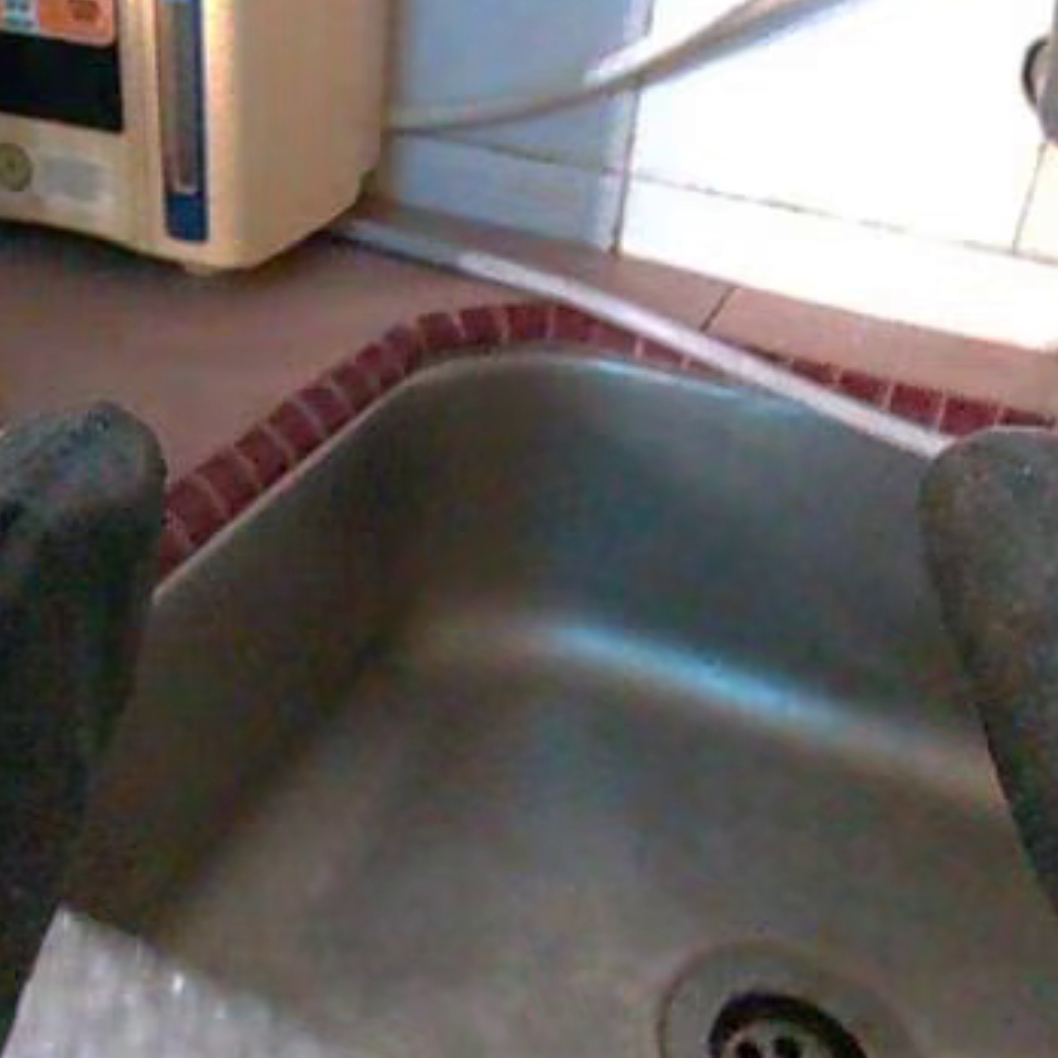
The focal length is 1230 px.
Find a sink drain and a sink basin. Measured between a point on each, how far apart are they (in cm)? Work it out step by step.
Sink drain: at (764, 1032), depth: about 38.6 cm
Sink basin: at (545, 758), depth: about 47.5 cm
Difference across the image: about 8.5 cm
Depth difference = 47.5 - 38.6 = 8.9 cm
Total distance = sqrt(difference across the image^2 + depth difference^2) = sqrt(8.5^2 + 8.9^2) = 12.3 cm
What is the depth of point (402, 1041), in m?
0.376
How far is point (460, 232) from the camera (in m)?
0.553
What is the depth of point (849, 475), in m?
0.441
